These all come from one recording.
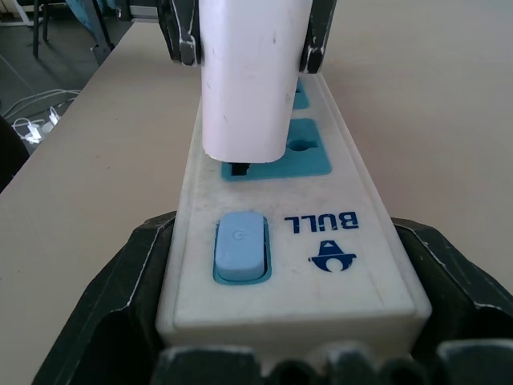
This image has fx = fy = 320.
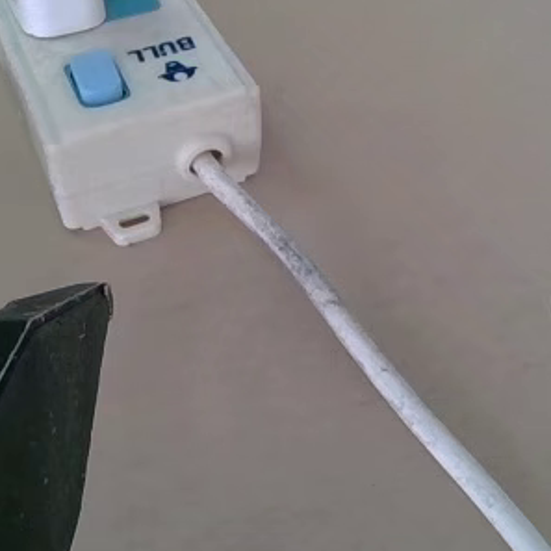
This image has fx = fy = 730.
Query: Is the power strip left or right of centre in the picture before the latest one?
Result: right
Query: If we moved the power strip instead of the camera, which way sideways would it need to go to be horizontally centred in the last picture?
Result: right
